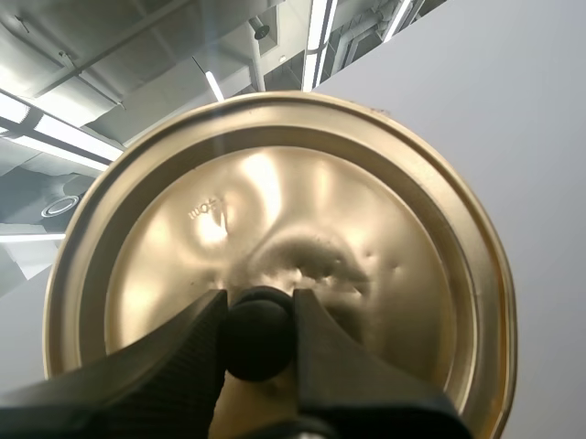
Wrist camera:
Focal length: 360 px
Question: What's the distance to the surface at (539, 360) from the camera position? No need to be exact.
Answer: 0.4 meters from the camera.

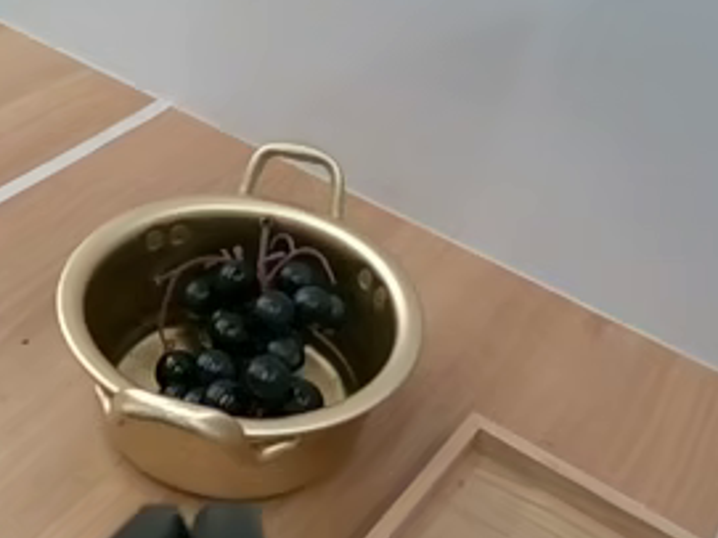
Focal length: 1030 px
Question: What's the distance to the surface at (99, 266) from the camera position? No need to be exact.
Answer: 0.5 meters from the camera.

